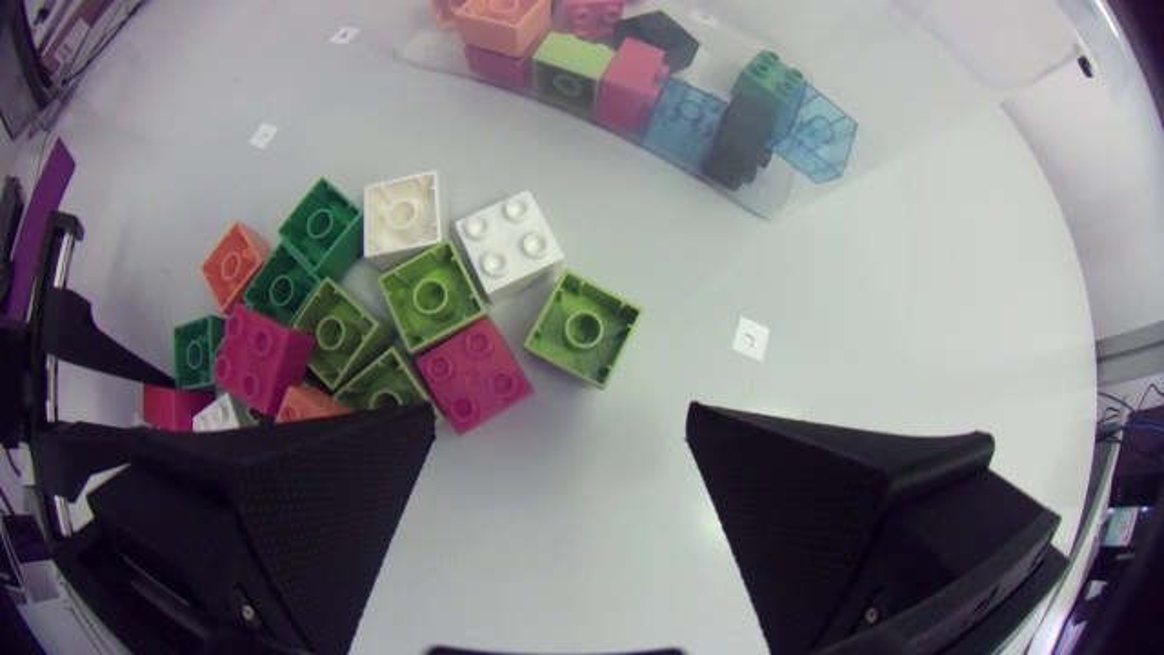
[request] Looking from the bottom of the picture upward, is the white brick seen at (506, 239) seen earlier than the magenta brick seen at (475, 379)?
[reply] no
[request] If y counts upward from the bottom of the image, does max(y of the white brick seen at (506, 239), y of the magenta brick seen at (475, 379)) equal the y of the white brick seen at (506, 239)?
[reply] yes
